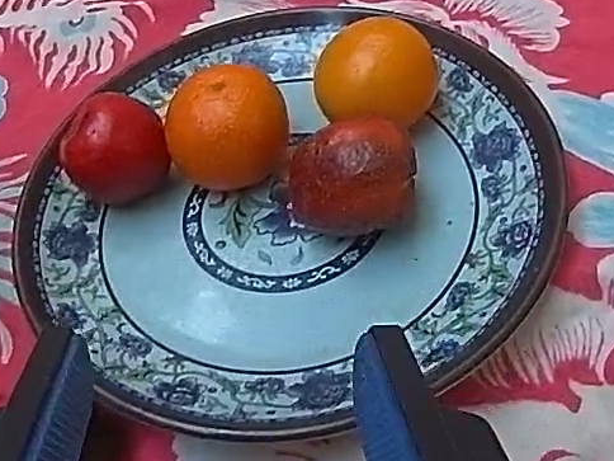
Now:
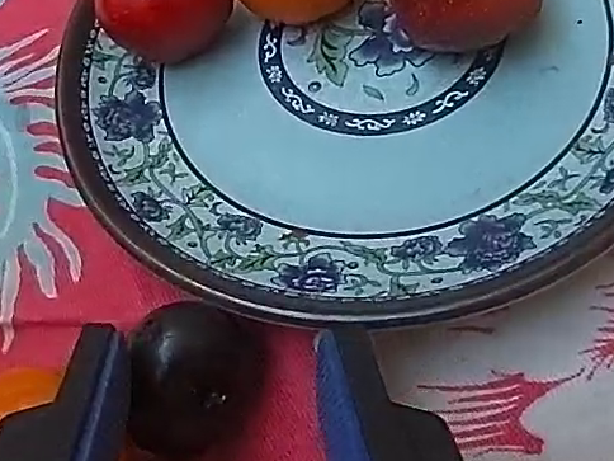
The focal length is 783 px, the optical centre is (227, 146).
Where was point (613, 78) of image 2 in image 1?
[462, 274]
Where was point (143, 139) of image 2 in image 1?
[78, 262]
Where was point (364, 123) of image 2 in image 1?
[251, 281]
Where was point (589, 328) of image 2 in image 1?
out of view
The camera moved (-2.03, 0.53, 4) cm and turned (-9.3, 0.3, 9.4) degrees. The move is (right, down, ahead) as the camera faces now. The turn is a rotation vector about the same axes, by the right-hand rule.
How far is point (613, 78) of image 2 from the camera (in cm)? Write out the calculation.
In image 1: (462, 274)
Lens distortion: too large to triangulate
Depth ~ 14.5 cm
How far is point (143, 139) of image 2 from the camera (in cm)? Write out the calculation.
In image 1: (78, 262)
Lens distortion: small
Corrected for the turn = (78, 262) rotated by (9.3, -0.3, -9.4) degrees = (86, 157)
Disparity in x = 86 - 143 = -57 px
Pixels from centre = 86 - 227 = -141 px
Depth = (focal length * move right - pixels from centre * move ahead) / disparity = (783 * (-2.03) - (-141) * 4) / (-57) = (-1589.49 - (-564)) / (-57) = -1025.49 / (-57) = 18.0 cm
